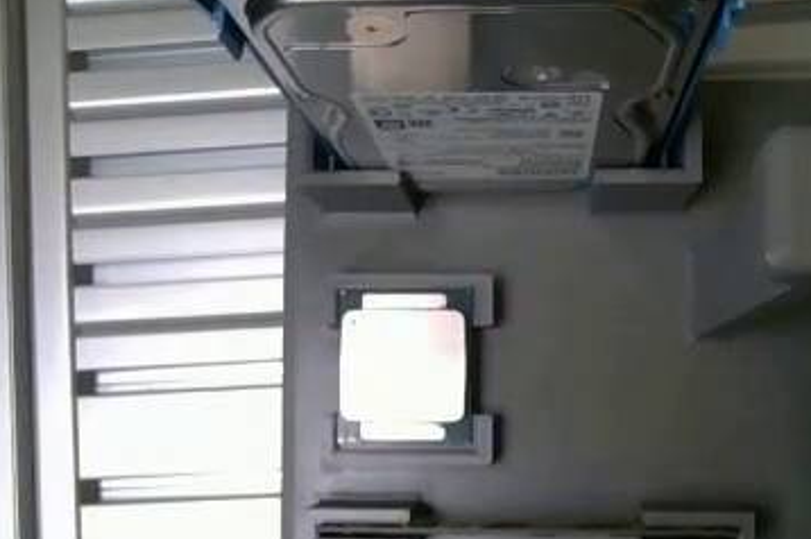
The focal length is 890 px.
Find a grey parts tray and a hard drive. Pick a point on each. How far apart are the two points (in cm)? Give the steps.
Grey parts tray: pixel (639, 515), depth: about 30.4 cm
Hard drive: pixel (463, 28), depth: about 18.1 cm
Gap across the image: about 13.0 cm
Depth gap = 30.4 - 18.1 = 12.3 cm
Straight-line distance = sqrt(gap across the image^2 + depth gap^2) = sqrt(13.0^2 + 12.3^2) = 17.9 cm
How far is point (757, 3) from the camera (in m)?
0.322
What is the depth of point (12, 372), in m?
0.325
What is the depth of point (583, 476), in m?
0.306
